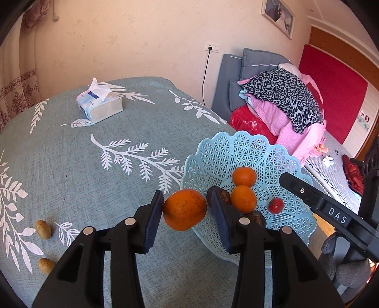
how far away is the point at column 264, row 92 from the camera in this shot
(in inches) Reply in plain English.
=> The distance between the lens and the point at column 264, row 92 is 46.2 in.
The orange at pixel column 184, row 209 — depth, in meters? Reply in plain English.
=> From where the picture was taken, the orange at pixel column 184, row 209 is about 0.102 m away.
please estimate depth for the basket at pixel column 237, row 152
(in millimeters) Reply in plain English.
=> From the lens, the basket at pixel column 237, row 152 is about 248 mm away.
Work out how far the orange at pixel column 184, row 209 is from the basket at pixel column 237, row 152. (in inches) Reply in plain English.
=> distance from the orange at pixel column 184, row 209 to the basket at pixel column 237, row 152 is roughly 7.0 in
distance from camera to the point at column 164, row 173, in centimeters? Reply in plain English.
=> The z-distance from the camera to the point at column 164, row 173 is 23.1 cm.
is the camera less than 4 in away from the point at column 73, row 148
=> No.
